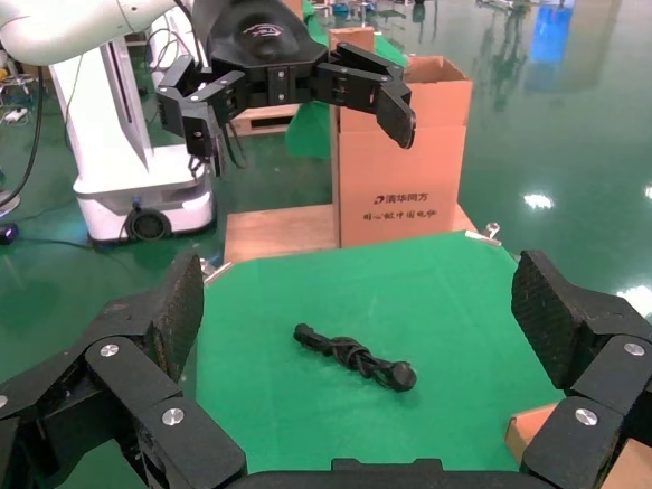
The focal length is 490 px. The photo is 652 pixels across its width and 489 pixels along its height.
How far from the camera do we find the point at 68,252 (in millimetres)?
1012

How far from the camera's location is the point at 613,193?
41.68 inches

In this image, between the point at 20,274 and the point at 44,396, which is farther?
the point at 20,274

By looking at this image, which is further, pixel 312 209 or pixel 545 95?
pixel 545 95

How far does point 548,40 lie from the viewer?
209.0cm

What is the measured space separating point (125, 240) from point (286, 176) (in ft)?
1.330

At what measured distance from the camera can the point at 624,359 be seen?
94mm

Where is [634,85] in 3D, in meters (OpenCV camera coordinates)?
(1.047, -0.539, 1.629)

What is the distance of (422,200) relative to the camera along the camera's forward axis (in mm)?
850

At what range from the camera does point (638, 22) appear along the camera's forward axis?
7.688ft

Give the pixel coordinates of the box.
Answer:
(529, 425)

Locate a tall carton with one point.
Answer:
[400,153]

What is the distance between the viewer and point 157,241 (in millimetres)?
1037

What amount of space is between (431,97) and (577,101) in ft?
3.358

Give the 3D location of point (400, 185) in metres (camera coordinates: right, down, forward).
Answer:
(0.127, -0.101, 0.828)

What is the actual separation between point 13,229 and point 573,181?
4.100ft

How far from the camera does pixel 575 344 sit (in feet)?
0.367

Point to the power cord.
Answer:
[351, 356]

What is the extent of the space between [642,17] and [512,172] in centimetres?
199.2

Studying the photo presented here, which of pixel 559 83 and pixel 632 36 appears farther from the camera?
pixel 632 36
